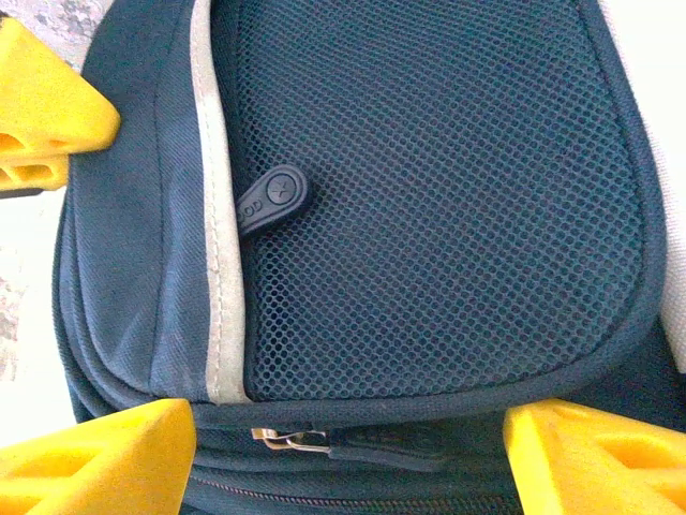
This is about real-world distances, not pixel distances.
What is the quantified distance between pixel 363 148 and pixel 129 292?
7.9cm

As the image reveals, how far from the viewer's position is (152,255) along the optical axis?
0.122m

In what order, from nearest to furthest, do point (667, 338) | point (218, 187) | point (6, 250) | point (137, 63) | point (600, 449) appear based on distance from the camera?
point (600, 449) < point (667, 338) < point (218, 187) < point (137, 63) < point (6, 250)

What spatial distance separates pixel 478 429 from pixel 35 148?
151mm

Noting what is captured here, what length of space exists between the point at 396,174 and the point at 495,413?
6.1cm

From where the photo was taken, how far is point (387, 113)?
11.2 centimetres

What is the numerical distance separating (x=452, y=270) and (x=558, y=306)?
0.023 meters

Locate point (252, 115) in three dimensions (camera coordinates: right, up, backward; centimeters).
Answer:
(-2.8, 4.3, -12.6)

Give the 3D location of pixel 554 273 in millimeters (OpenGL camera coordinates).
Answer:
(44, -3, -87)

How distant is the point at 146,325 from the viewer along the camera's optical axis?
11.4 centimetres

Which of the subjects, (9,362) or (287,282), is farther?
(9,362)

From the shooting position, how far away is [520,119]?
10.1 centimetres

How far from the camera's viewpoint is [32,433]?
287mm

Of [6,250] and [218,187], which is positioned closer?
[218,187]

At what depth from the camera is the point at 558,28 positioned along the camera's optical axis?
104 mm

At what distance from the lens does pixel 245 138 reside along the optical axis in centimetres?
12.3

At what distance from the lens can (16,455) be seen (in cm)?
6.8

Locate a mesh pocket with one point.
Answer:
(429, 193)
